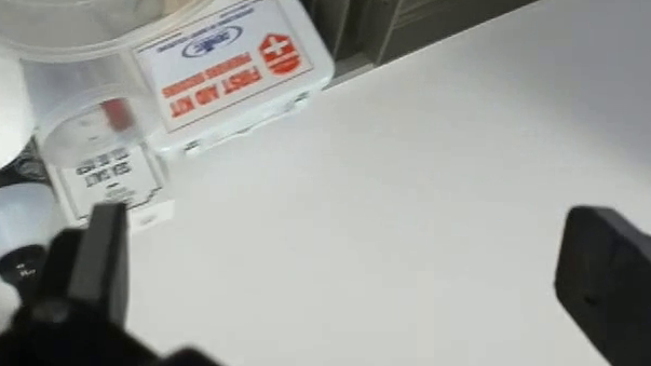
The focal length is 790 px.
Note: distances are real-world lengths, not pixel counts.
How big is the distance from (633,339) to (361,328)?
2.274 ft

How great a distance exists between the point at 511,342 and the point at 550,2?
1.327ft

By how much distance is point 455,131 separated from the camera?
91.3 cm

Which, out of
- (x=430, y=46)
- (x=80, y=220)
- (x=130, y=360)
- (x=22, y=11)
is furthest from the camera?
(x=430, y=46)

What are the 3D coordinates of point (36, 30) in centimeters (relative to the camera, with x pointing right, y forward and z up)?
(-25.0, 65.2, 13.2)

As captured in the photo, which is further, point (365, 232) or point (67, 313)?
point (365, 232)

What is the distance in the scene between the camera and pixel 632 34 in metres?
0.975

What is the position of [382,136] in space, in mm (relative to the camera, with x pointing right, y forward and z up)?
(61, 903, 52)

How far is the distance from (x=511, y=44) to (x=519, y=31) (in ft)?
0.068

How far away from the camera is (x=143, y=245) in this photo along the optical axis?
0.832 m

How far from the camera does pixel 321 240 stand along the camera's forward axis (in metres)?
0.856

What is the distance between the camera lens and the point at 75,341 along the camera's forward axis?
0.106m

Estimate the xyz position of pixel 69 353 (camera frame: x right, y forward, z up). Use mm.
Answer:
(-34, 104, -23)

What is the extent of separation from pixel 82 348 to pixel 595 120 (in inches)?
35.22

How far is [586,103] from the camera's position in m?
0.940

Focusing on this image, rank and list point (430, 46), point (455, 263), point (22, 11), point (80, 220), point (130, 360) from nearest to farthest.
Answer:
1. point (130, 360)
2. point (22, 11)
3. point (80, 220)
4. point (455, 263)
5. point (430, 46)

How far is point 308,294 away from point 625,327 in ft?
2.280

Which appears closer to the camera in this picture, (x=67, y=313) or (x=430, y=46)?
(x=67, y=313)

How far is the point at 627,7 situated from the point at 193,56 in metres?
0.522

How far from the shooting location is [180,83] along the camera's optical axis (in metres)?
0.792

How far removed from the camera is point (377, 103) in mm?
916

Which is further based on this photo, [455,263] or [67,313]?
[455,263]

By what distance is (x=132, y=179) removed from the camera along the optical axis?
0.803 meters
